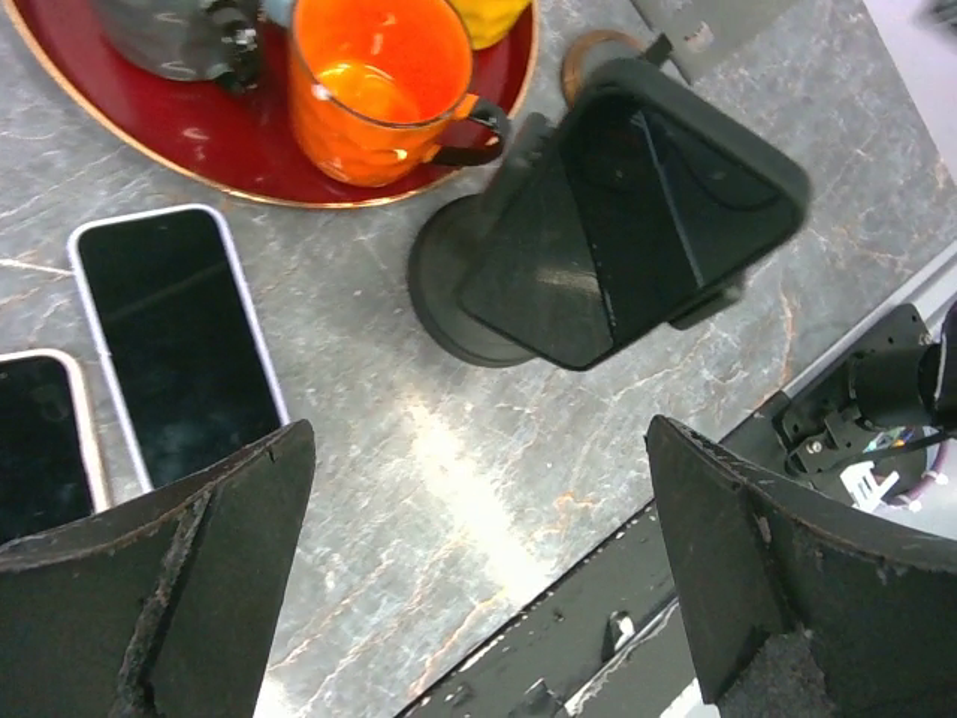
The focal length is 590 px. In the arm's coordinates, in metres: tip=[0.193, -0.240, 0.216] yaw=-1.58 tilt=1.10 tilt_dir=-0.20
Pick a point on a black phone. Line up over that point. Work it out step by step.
Black phone: at (649, 201)
Spot straight below the gripper: (359, 454)
Offset right in the picture ≈ 0.053 m
Offset up in the picture ≈ 0.071 m
Picture right, in the arm's axes = (cos(yaw), sin(yaw)) = (cos(-1.58), sin(-1.58)) = (-0.009, -1.000)
Picture up, in the arm's axes = (-sin(yaw), cos(yaw)) = (1.000, -0.009)
Move = offset right × picture right + offset up × picture up = 0.053 × (-0.009, -1.000) + 0.071 × (1.000, -0.009) = (0.071, -0.054) m
New position = tip + move = (0.193, -0.240) + (0.071, -0.054) = (0.264, -0.294) m
Length of the move = √(0.071² + (-0.054)²) = 0.089 m
Lined up before the move (within 0.02 m)? 0.089 ≥ 0.02, so no
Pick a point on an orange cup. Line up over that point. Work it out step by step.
Orange cup: at (380, 68)
Spot straight below the gripper: (359, 454)
Offset right in the picture ≈ -0.001 m
Offset up in the picture ≈ 0.228 m
Picture right, in the arm's axes = (cos(yaw), sin(yaw)) = (cos(-1.58), sin(-1.58)) = (-0.009, -1.000)
Picture up, in the arm's axes = (-sin(yaw), cos(yaw)) = (1.000, -0.009)
Move = offset right × picture right + offset up × picture up = -0.001 × (-0.009, -1.000) + 0.228 × (1.000, -0.009) = (0.228, -0.001) m
New position = tip + move = (0.193, -0.240) + (0.228, -0.001) = (0.421, -0.241) m
Length of the move = √(0.228² + (-0.001)²) = 0.228 m
Lined up before the move (within 0.02 m)? 0.228 ≥ 0.02, so no
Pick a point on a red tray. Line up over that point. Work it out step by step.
Red tray: at (231, 142)
Spot straight below the gripper: (359, 454)
Offset right in the picture ≈ -0.081 m
Offset up in the picture ≈ 0.173 m
Picture right, in the arm's axes = (cos(yaw), sin(yaw)) = (cos(-1.58), sin(-1.58)) = (-0.009, -1.000)
Picture up, in the arm's axes = (-sin(yaw), cos(yaw)) = (1.000, -0.009)
Move = offset right × picture right + offset up × picture up = -0.081 × (-0.009, -1.000) + 0.173 × (1.000, -0.009) = (0.174, 0.079) m
New position = tip + move = (0.193, -0.240) + (0.174, 0.079) = (0.367, -0.161) m
Length of the move = √(0.174² + 0.079²) = 0.191 m
Lined up before the move (within 0.02 m)? 0.191 ≥ 0.02, so no
